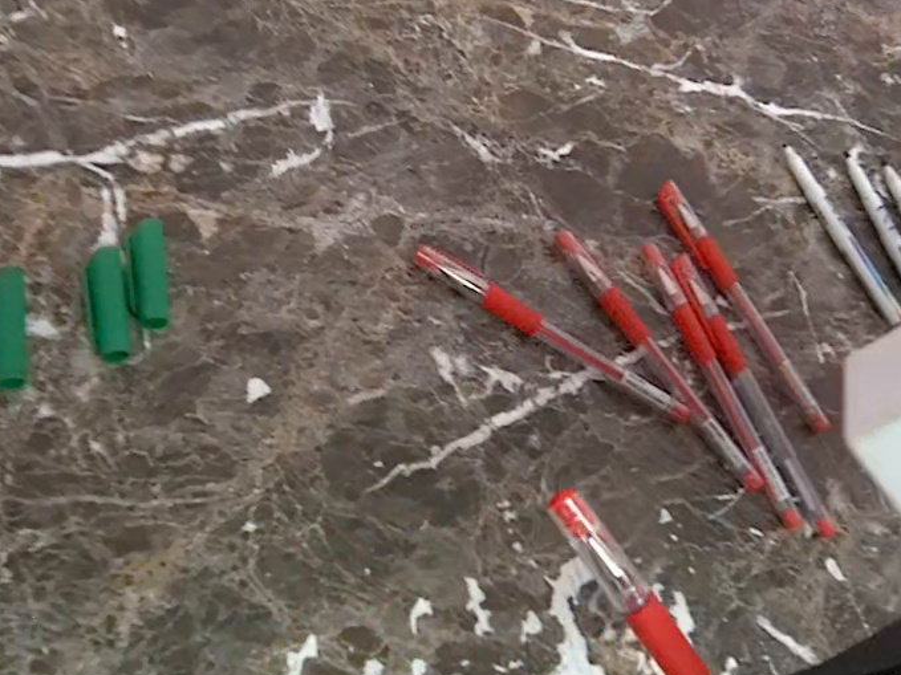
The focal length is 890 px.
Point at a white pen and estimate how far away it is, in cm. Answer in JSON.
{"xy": [844, 240], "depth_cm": 54.6}
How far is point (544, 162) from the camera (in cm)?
48.1
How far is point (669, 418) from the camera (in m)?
0.43
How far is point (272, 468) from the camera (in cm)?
34.0
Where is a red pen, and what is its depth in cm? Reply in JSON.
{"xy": [677, 207], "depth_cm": 49.5}
